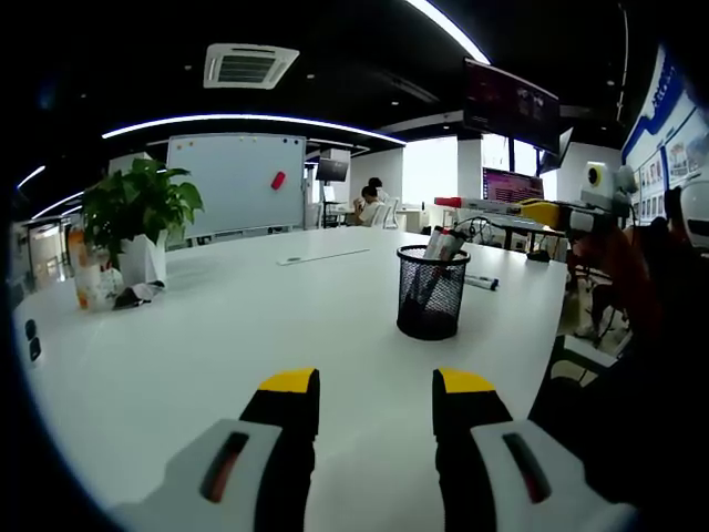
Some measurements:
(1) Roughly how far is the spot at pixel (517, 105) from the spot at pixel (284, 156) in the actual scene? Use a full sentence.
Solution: From the spot at pixel (517, 105) to the spot at pixel (284, 156) it is 1342 mm.
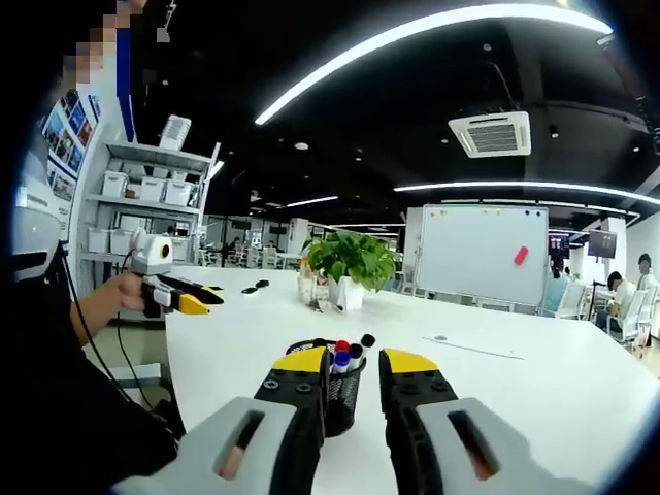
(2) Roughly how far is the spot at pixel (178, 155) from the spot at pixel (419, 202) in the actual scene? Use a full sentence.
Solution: From the spot at pixel (178, 155) to the spot at pixel (419, 202) it is 5021 mm.
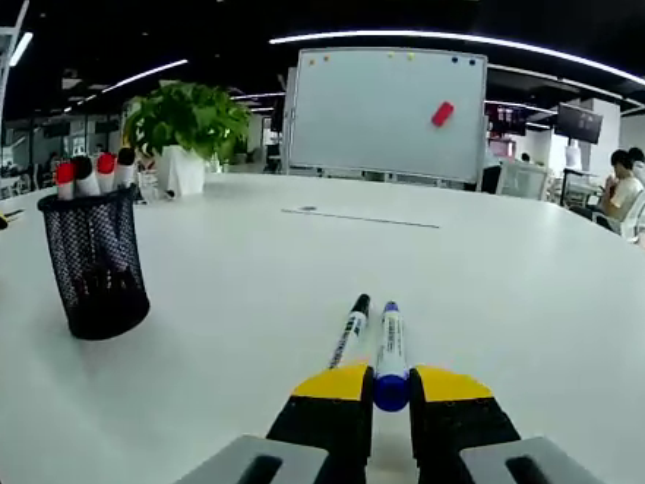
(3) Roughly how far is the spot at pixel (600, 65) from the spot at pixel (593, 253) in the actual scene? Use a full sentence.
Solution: From the spot at pixel (600, 65) to the spot at pixel (593, 253) it is 4482 mm.
